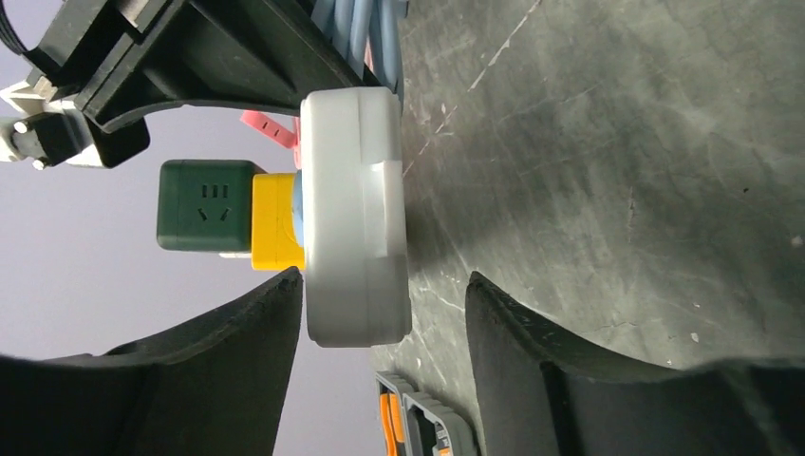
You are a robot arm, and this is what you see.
> Looking at the image, does the yellow cube adapter located at (277, 254) sit to the right of the end effector?
No.
> Say the depth of the yellow cube adapter located at (277, 254). Measure in cm.
23.4
